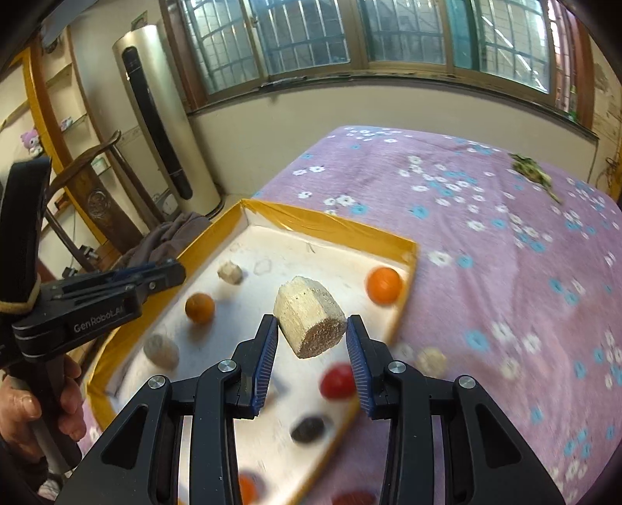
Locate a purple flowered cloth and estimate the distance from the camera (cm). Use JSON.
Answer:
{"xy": [486, 241], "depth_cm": 24.0}

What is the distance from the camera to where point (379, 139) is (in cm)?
46.4

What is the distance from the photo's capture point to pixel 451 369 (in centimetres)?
15.6

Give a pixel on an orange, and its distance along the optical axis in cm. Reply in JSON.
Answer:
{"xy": [383, 286], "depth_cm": 19.7}

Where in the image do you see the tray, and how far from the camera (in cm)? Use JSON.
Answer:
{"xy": [323, 223], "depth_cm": 26.2}

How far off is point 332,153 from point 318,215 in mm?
266

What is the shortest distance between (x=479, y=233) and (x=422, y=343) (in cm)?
17.5

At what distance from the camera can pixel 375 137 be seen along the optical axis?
0.487 m

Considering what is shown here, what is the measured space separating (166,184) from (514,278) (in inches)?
83.29

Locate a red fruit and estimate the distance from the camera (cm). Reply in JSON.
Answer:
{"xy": [338, 381], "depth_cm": 14.9}

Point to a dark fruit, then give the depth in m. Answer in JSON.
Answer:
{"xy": [307, 430], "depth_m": 0.131}

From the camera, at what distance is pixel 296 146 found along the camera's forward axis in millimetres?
1402

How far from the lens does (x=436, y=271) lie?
0.753ft

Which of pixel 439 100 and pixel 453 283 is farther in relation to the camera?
pixel 439 100

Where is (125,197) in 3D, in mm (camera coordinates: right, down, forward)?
(-1404, -430, 1377)

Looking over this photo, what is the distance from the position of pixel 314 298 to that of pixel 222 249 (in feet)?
0.720

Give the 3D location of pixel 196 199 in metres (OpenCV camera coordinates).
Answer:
(-0.895, -0.420, 1.701)

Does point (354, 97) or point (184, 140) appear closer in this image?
point (354, 97)

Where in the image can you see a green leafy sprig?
(533, 171)

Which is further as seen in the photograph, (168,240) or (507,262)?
(168,240)

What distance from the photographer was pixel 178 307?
0.243m

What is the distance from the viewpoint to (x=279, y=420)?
0.154 m

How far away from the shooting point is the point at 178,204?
1.733 m
